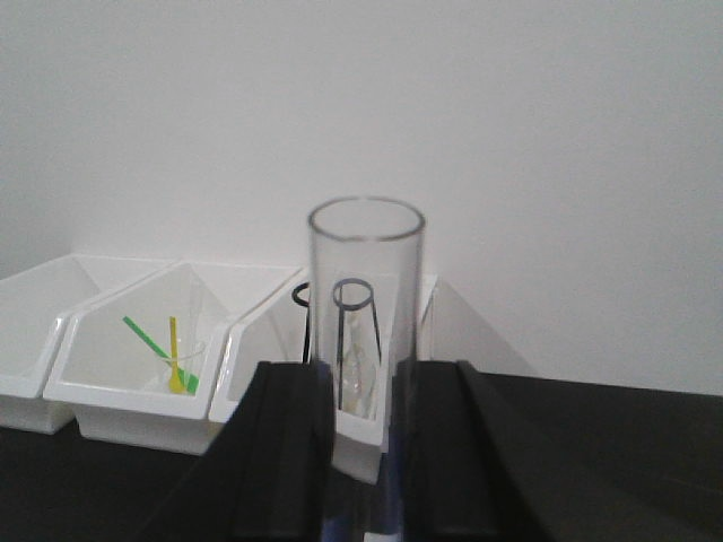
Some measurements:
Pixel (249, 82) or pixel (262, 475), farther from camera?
pixel (249, 82)
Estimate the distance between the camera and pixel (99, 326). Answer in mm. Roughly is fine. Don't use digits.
five hundred thirty-four millimetres
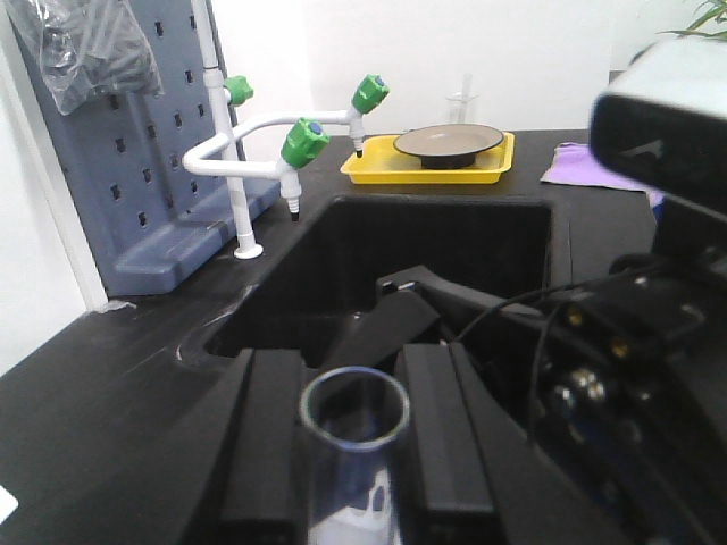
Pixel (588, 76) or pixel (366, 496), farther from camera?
pixel (588, 76)
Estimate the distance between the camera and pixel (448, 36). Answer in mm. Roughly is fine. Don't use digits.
one thousand two hundred seventy-two millimetres
